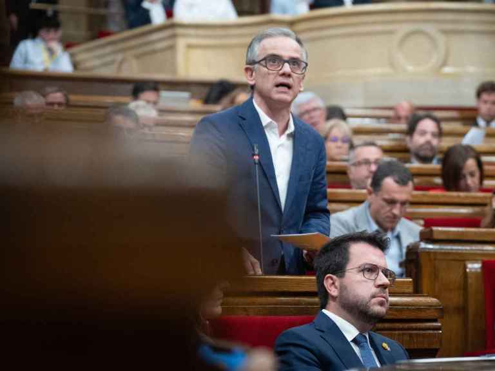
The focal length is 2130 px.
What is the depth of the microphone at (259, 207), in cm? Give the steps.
Opposite edges: (255, 144), (261, 272)
Physical size parallel to the image plane ≈ 37.6 cm
Size in the image = √((261 - 255)² + (272 - 144)²) = 128 px
Distance from the camera = focal length × physical size / size in the image = 2130 × 37.6 / 128 = 625.7 cm
